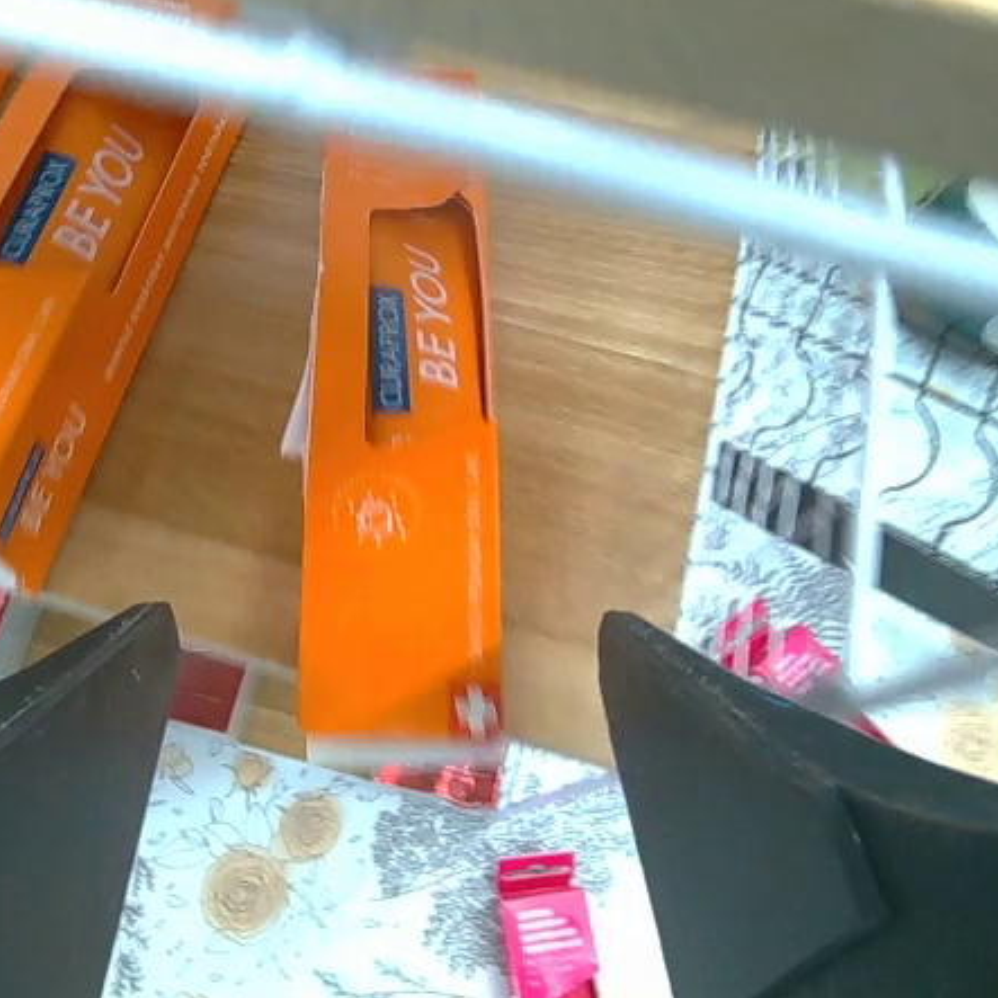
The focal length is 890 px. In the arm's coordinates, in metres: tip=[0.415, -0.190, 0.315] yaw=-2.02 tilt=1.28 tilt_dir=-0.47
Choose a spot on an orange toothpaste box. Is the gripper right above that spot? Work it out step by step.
Orange toothpaste box: at (397, 413)
Spot straight below the gripper: (382, 635)
Offset right in the image ≈ 0.002 m
Offset up in the image ≈ 0.046 m
Image right, in the arm's axes = (cos(yaw), sin(yaw)) = (cos(-2.02), sin(-2.02)) = (-0.434, -0.901)
Image up, in the arm's axes = (-sin(yaw), cos(yaw)) = (0.901, -0.434)
Move = offset right * image right + offset up * image up = 0.002 * (-0.434, -0.901) + 0.046 * (0.901, -0.434) = (0.041, -0.022) m
Goal = tip + move = (0.415, -0.190) + (0.041, -0.022) = (0.456, -0.212) m
Distance to move = sqrt(0.041^2 + (-0.022)^2) = 0.047 m
Lined up (within 0.02 m)? 0.047 >= 0.02, so no
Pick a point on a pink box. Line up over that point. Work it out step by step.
Pink box: at (541, 902)
Spot straight below the gripper: (382, 635)
Offset right in the image ≈ 0.081 m
Offset up in the image ≈ -0.043 m
Image right, in the arm's axes = (cos(yaw), sin(yaw)) = (cos(-2.02), sin(-2.02)) = (-0.434, -0.901)
Image up, in the arm's axes = (-sin(yaw), cos(yaw)) = (0.901, -0.434)
Move = offset right * image right + offset up * image up = 0.081 * (-0.434, -0.901) + (-0.043) * (0.901, -0.434) = (-0.074, -0.054) m
Goal = tip + move = (0.415, -0.190) + (-0.074, -0.054) = (0.341, -0.244) m
Distance to move = sqrt((-0.074)^2 + (-0.054)^2) = 0.092 m
Lined up before moving (within 0.02 m)? 0.092 >= 0.02, so no
